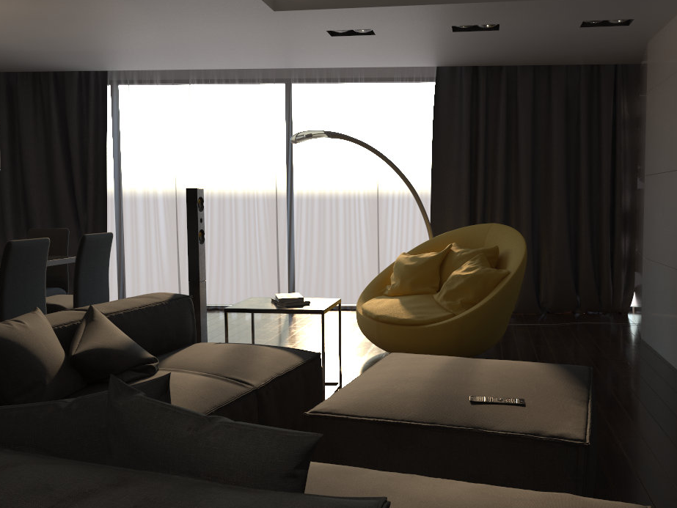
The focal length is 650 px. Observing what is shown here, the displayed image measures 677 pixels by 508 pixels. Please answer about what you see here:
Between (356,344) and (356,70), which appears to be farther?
(356,70)

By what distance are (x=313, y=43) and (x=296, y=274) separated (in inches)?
103

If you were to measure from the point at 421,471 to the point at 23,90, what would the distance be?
255 inches

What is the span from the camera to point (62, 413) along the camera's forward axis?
4.85 ft

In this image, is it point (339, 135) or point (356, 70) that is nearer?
point (339, 135)

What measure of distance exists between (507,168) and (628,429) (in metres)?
3.68

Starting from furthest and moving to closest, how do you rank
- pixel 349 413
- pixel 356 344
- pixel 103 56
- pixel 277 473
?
1. pixel 103 56
2. pixel 356 344
3. pixel 349 413
4. pixel 277 473

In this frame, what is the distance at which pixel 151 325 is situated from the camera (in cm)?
340

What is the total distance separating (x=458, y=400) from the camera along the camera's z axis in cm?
245

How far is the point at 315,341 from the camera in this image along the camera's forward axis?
553 cm

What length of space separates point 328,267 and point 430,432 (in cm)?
481

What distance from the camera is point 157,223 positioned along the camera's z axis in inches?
284

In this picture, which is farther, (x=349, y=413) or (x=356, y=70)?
(x=356, y=70)

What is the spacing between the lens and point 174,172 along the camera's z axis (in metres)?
7.17

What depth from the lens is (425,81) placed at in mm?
6766

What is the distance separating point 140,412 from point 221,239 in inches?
232

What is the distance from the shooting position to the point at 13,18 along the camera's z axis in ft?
15.9

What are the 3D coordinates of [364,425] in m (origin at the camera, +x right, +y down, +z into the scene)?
(0.10, 0.64, 2.40)

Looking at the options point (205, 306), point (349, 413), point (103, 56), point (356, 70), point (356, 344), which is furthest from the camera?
point (356, 70)

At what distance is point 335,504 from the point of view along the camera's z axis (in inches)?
42.4

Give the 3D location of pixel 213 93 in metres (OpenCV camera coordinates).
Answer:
(-1.32, -1.71, 7.02)

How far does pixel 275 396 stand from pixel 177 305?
97 centimetres

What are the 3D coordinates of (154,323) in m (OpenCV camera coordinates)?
(-0.94, 0.36, 3.42)
